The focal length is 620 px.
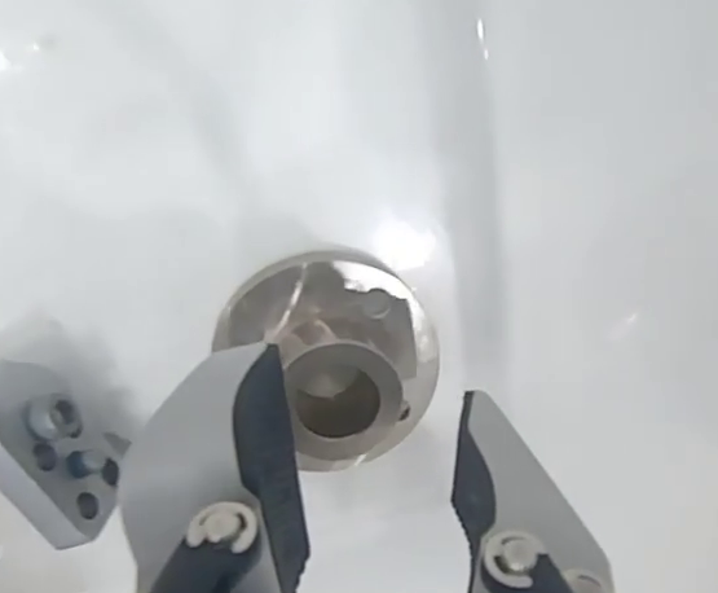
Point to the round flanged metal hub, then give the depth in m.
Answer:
(327, 352), 0.140 m

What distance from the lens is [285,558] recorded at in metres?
0.101

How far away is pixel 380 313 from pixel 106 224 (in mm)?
65

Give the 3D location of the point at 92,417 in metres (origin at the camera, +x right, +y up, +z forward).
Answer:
(-0.066, -0.029, 0.148)

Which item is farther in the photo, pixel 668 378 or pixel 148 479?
pixel 668 378

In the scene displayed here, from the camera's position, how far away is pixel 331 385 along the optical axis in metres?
0.142

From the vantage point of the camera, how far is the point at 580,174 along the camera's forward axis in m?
0.163

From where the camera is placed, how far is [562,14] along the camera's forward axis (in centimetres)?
15.2

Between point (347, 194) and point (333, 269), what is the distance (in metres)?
0.019

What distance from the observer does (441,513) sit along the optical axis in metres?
0.180

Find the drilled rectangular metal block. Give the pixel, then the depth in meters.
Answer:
(51, 461), 0.129 meters

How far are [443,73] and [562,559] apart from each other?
0.108m

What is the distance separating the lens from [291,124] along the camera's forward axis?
0.144 m

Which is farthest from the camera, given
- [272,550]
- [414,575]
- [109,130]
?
[414,575]

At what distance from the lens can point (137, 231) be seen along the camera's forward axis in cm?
14.3

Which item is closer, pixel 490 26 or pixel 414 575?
pixel 490 26

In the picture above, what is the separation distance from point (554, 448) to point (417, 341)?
7.0 centimetres

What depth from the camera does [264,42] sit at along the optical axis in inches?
5.47

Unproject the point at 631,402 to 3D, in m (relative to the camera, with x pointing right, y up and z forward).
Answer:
(0.086, -0.033, 0.192)
